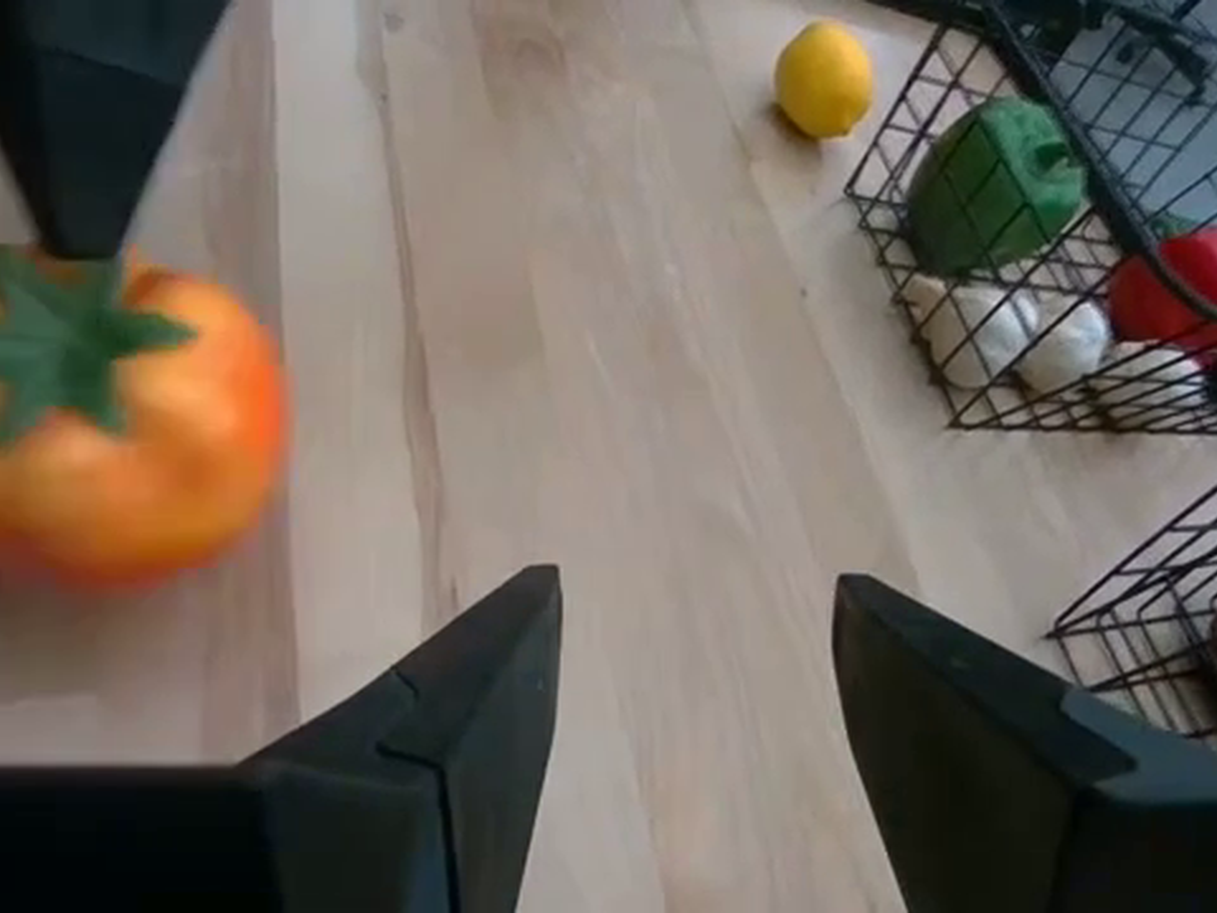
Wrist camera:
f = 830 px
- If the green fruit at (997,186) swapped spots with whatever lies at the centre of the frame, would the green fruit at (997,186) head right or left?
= left
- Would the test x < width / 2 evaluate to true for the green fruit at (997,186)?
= no
